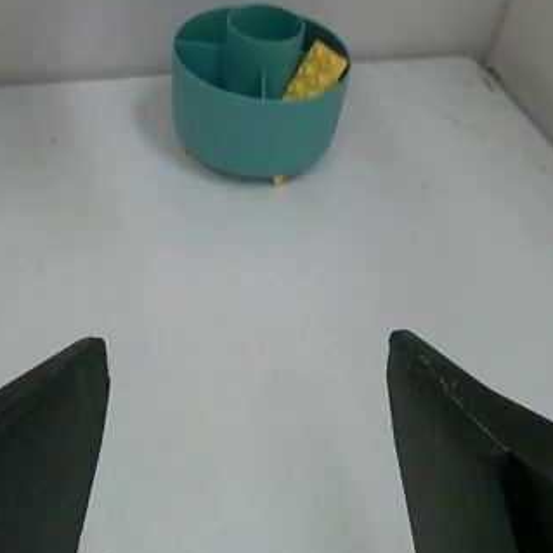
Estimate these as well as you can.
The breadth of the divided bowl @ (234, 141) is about 140 mm.
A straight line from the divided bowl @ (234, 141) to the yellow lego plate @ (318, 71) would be 86 mm long.
